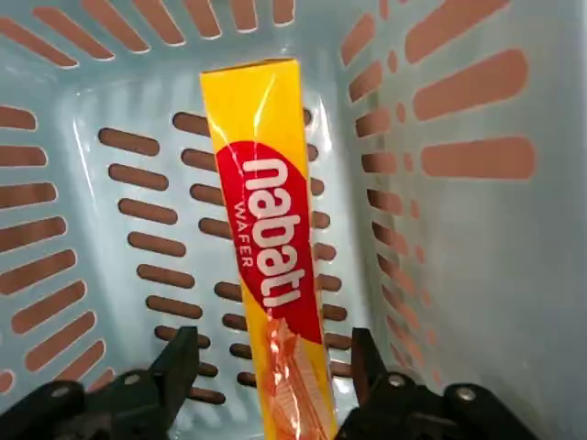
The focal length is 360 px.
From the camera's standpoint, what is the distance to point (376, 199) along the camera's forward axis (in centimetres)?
18.8

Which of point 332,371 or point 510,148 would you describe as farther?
point 332,371

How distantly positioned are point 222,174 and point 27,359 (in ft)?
0.43

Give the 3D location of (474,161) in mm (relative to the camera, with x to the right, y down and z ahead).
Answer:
(50, -18, 98)

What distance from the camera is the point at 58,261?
191 millimetres

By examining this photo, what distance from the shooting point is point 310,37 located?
0.19m

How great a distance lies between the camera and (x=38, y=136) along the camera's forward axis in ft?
0.63

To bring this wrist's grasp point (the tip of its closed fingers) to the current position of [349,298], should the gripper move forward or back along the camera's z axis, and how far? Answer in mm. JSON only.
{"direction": "forward", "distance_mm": 83}

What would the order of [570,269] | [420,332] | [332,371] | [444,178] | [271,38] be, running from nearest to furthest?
[570,269] < [444,178] < [420,332] < [271,38] < [332,371]

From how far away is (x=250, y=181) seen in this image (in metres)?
0.12

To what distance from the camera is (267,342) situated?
0.14 m

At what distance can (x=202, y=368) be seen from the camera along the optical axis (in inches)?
9.58

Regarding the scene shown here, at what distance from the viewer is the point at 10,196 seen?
0.17 m

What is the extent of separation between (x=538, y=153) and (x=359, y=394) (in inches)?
3.55

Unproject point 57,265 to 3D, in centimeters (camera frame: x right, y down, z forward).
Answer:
(-12.9, 2.2, 19.1)

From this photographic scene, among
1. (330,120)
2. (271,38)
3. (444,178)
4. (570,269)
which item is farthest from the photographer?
(330,120)

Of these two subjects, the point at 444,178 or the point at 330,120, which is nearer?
the point at 444,178

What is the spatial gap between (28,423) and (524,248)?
12.7cm

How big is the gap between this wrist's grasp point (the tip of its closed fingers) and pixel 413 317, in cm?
6.8

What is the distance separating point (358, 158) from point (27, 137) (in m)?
0.18

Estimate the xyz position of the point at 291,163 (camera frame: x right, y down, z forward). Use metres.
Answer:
(-0.001, -0.022, 0.128)

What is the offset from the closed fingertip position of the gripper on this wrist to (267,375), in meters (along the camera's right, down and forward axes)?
(-0.003, 0.008, -0.018)

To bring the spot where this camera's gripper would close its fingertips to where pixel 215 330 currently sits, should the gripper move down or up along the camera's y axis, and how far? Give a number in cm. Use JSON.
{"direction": "down", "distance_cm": 2.0}

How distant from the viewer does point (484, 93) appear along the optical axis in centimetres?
8.8

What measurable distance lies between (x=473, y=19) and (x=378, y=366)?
10.0cm

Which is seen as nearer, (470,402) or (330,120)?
(470,402)

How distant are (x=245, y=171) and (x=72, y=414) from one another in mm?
87
